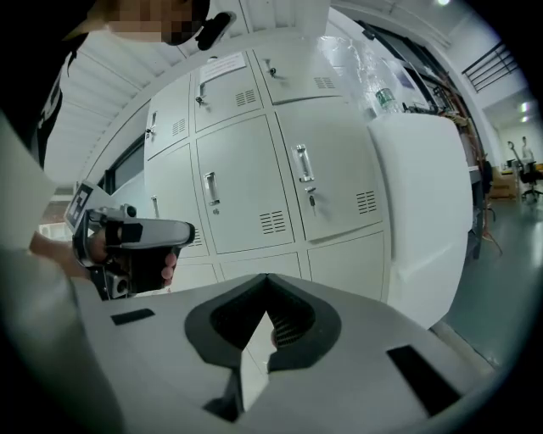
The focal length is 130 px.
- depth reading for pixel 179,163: 16 inches
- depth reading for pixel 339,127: 13 inches
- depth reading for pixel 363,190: 13 inches
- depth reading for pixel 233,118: 14 inches
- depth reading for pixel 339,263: 14 inches
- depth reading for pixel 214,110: 14 inches
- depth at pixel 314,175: 13 inches
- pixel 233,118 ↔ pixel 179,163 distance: 10 inches
